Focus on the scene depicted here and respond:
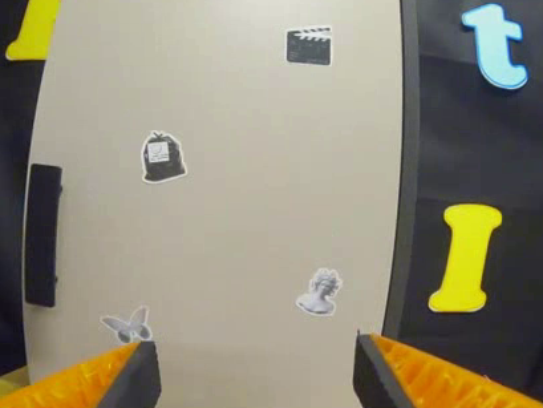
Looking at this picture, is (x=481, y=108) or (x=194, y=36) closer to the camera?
(x=194, y=36)

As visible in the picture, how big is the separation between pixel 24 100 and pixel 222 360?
2.798ft

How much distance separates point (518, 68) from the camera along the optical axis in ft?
2.628

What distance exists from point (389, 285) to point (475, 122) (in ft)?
2.138

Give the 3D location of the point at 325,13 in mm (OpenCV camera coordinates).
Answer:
(51, -189, 339)

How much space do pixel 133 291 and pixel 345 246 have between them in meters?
0.180

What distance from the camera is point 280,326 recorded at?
1.102 feet

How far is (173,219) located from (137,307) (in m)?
0.092

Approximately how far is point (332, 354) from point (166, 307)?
0.144m

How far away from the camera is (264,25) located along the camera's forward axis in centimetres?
34.4

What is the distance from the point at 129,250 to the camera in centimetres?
34.1

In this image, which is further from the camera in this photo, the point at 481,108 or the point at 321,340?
the point at 481,108

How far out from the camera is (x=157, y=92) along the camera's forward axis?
1.133 ft

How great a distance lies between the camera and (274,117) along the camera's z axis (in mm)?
342

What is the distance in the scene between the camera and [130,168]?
0.344m

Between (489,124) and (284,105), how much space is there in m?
0.663

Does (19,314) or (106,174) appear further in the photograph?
(19,314)

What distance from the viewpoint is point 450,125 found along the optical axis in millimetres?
820

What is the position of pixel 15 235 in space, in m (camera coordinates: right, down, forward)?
(-0.570, 0.099, 0.830)

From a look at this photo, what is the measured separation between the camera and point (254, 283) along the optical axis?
0.338 m

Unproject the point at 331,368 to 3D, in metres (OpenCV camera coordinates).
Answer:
(0.051, 0.159, 0.333)
